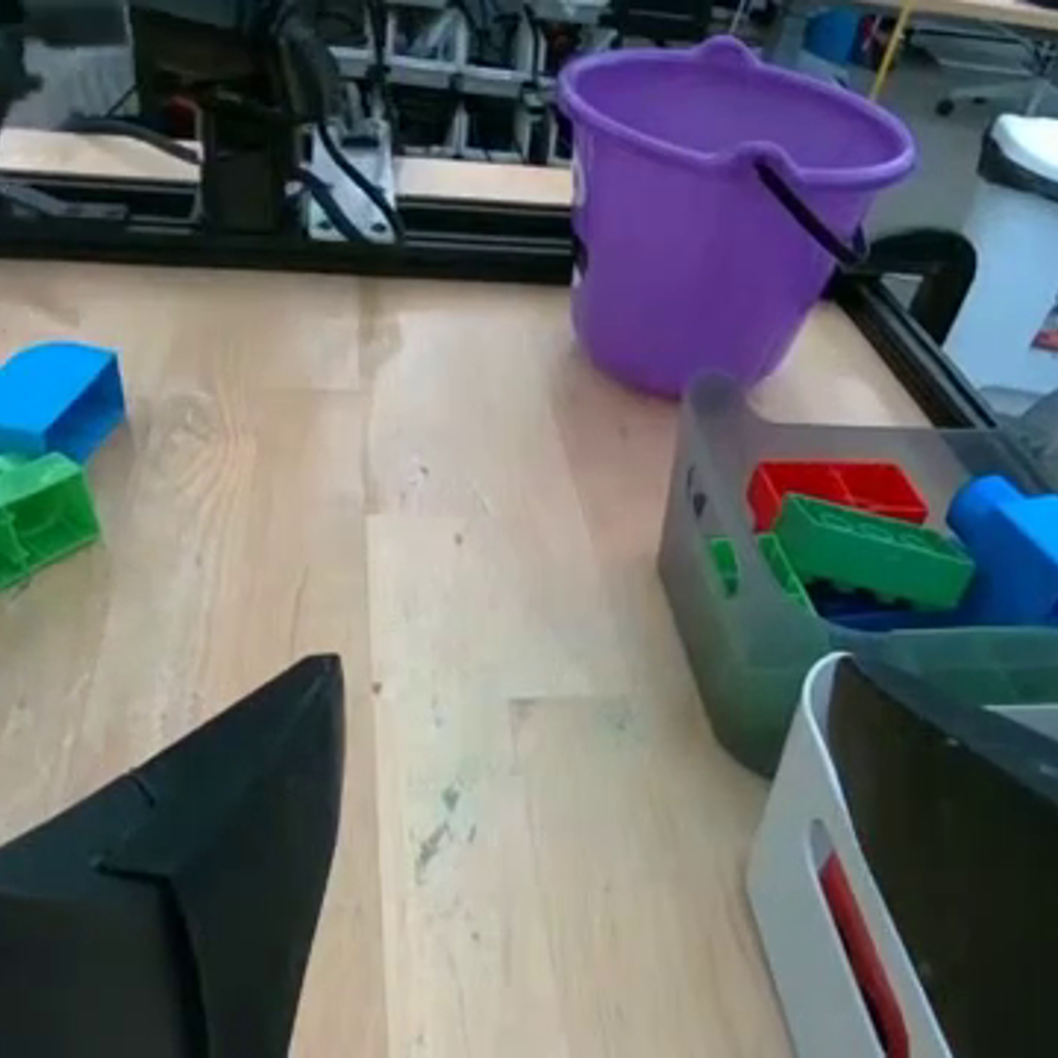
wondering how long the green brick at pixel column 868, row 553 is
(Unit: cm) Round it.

Approximately 7 centimeters

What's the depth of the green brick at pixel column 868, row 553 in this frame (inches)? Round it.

Approximately 13 inches

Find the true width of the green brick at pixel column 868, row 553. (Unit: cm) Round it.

Approximately 3 centimeters

